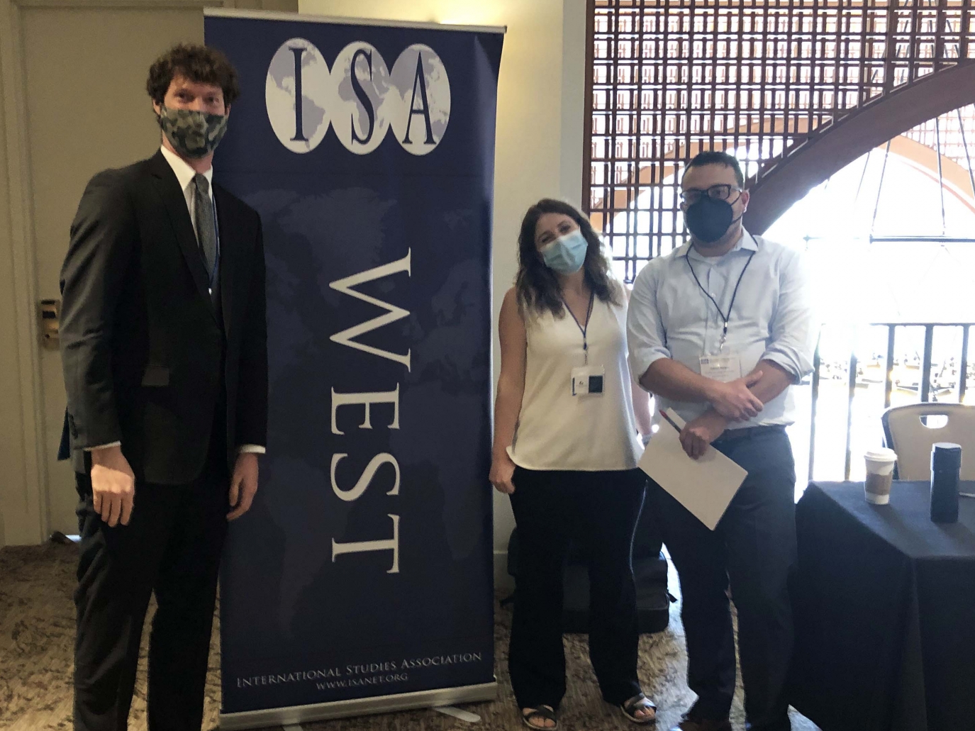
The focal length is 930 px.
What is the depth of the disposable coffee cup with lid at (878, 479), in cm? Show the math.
Edges: (881, 448), (881, 504)
Physical size ≈ 12.9 cm
Size in the image = 504 - 448 = 56 px
Distance from the camera = focal length × physical size / size in the image = 930 × 12.9 / 56 = 214.2 cm
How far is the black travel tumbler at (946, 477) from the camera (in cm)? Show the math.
Edges: (946, 442), (942, 522)
Physical size ≈ 17.4 cm
Size in the image = √((946 - 942)² + (522 - 442)²) = 80 px
Distance from the camera = focal length × physical size / size in the image = 930 × 17.4 / 80 = 202.3 cm
